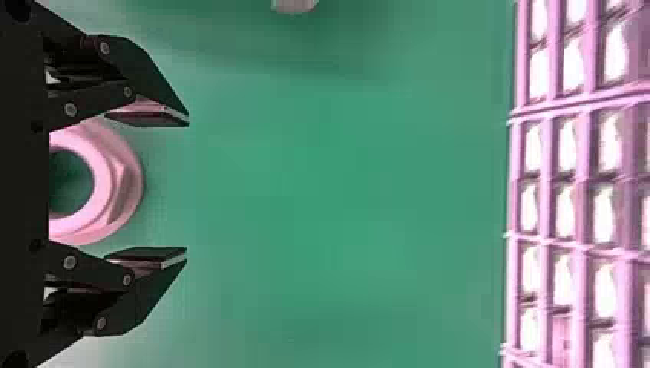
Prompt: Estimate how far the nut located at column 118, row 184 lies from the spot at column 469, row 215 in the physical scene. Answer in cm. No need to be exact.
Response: 40 cm or so.

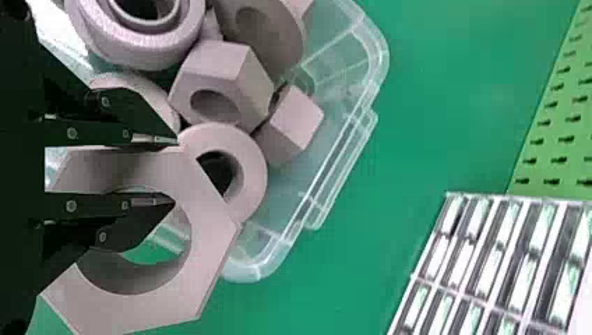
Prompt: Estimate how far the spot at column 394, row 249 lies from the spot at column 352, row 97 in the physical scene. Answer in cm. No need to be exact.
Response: 29 cm or so.

